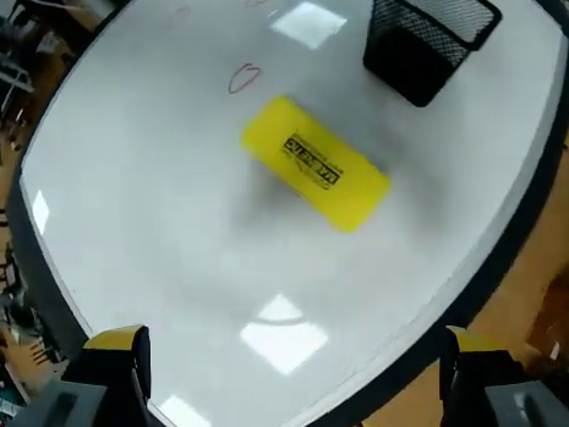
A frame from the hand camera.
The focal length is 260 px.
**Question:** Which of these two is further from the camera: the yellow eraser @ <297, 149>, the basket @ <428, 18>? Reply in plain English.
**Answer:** Seen from the camera, of the yellow eraser @ <297, 149> and the basket @ <428, 18> the further one is the yellow eraser.

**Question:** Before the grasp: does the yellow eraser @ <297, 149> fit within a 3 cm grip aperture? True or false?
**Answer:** false

